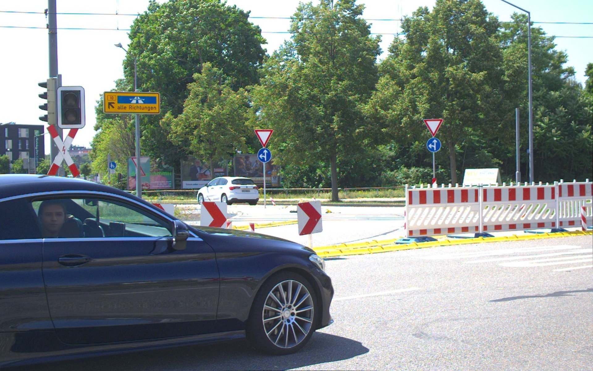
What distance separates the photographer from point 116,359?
7243 millimetres

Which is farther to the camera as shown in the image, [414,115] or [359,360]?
[414,115]

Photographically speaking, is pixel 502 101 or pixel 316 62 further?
pixel 316 62

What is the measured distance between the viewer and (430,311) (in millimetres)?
10748

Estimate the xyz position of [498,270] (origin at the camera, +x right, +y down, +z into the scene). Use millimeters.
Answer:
(2845, 1230, 14750)

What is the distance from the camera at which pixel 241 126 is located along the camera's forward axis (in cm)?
6627

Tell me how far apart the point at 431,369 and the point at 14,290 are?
9.93 feet

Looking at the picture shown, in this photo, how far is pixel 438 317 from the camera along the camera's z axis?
1026 cm

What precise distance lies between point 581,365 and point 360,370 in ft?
5.48

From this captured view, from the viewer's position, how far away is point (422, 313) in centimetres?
1046

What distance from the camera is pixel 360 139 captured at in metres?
59.5

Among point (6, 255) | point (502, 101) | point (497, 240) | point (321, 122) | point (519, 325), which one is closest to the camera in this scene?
point (6, 255)

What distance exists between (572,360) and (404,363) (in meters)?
1.29

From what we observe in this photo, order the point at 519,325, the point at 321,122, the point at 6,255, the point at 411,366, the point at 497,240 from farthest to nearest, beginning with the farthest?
the point at 321,122 → the point at 497,240 → the point at 519,325 → the point at 411,366 → the point at 6,255

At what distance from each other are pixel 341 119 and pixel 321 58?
3610 millimetres

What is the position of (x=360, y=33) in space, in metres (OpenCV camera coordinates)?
(3.81, -8.54, 61.27)

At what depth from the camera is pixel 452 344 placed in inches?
343

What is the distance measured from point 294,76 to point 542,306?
49427mm

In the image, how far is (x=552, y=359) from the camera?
320 inches

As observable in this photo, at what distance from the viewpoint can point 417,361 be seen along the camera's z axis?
26.6ft

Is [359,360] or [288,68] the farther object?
[288,68]

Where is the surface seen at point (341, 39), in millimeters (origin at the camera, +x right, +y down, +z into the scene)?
(2720, -8239, 61728)

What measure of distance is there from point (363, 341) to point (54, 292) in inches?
121
